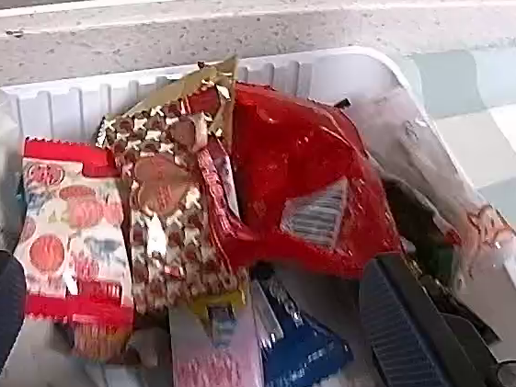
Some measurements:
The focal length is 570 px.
- If you index the photo as a matrix with rows counted from the top, does the brown-and-gold patterned packet near [173, 224] sit in an earlier row than the blue packet near [297, 344]?
1) no
2) yes
- 2) yes
- Moving from the brown-and-gold patterned packet near [173, 224] to the blue packet near [297, 344], does the horizontal pixel coordinate increase?
1) yes
2) no
- 1) yes
- After a quarter turn clockwise, is the pink packet near [219, 376] below or above the blue packet near [297, 344]?
1) below
2) above
- 2) above
- Turning the image 90 degrees counterclockwise, in which half would the brown-and-gold patterned packet near [173, 224] land, top or bottom?
1) bottom
2) top
- 1) bottom
- To approach the red-and-white packet near [76, 252] from the side facing the pink packet near [219, 376], do I come in from the left or right, in the camera view?
1) left
2) right
- 2) right
- To put the red-and-white packet near [76, 252] dead centre, is aiming the camera a bit more to the right the correct fix?
1) yes
2) no
- 2) no
